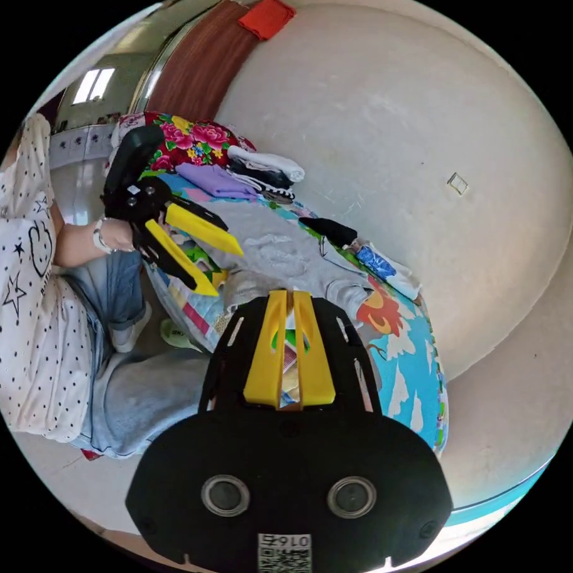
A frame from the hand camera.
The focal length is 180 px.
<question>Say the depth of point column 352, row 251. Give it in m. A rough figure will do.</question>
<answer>0.91 metres.</answer>
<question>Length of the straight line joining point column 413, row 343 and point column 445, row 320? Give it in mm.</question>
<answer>893 millimetres.</answer>
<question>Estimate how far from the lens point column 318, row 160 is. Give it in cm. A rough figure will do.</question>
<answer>102 centimetres.</answer>
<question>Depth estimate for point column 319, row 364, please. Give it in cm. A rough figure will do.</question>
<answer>7 centimetres.</answer>
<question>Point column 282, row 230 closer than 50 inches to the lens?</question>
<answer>Yes.</answer>
